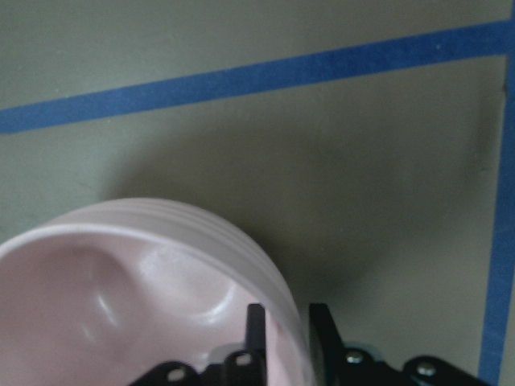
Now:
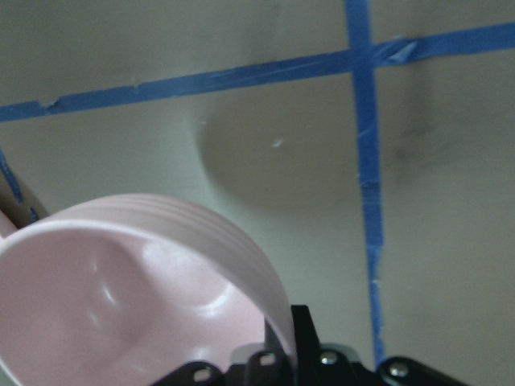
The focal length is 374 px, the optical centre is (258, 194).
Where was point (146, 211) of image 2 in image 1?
moved
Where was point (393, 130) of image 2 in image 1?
out of view
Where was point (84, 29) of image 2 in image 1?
out of view
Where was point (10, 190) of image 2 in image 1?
out of view
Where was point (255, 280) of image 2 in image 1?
moved
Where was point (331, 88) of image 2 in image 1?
out of view
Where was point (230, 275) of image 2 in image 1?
moved
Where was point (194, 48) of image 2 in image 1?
out of view
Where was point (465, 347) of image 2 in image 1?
out of view
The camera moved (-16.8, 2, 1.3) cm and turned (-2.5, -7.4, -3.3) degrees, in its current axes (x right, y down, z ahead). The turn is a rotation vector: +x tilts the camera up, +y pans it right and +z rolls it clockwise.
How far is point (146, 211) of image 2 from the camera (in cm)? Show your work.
In image 1: it moved, so can't triangulate
Estimated depth: about 11.5 cm
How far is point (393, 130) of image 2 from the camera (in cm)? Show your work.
In image 1: out of view, so can't triangulate
Estimated depth: about 17.5 cm
